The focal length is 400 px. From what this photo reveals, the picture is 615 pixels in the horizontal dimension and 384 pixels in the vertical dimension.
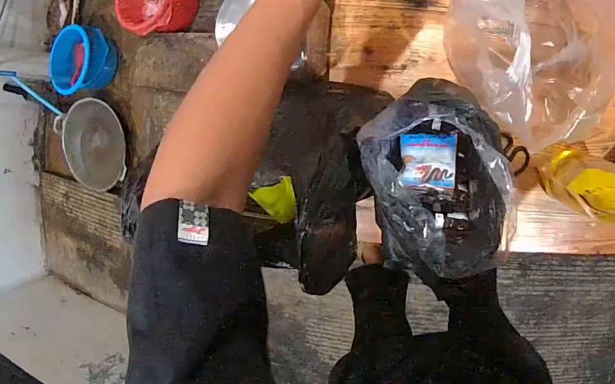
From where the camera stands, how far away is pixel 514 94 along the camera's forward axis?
0.867 feet

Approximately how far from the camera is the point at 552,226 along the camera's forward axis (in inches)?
19.26

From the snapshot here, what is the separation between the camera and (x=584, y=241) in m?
0.485

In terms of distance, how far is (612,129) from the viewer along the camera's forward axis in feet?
1.463

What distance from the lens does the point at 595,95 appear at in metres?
0.266

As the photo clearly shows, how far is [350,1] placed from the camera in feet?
1.702

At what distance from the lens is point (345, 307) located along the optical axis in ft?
4.519

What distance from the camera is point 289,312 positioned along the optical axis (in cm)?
145.8
